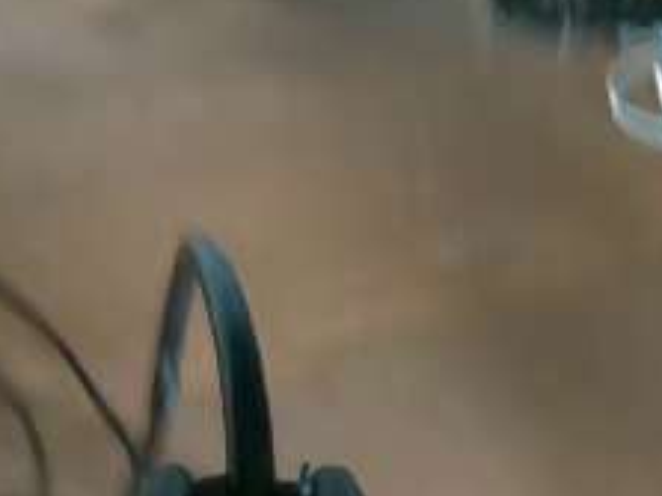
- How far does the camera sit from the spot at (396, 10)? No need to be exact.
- 718 mm
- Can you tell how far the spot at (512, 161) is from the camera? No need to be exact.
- 689 mm
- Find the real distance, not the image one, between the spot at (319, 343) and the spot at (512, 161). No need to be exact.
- 215 mm
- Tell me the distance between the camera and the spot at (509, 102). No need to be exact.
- 717 mm
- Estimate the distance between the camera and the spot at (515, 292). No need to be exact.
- 636 mm
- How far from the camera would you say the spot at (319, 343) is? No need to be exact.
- 567 mm
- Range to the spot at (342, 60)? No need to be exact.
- 675 mm
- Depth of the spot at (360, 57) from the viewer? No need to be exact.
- 684 mm
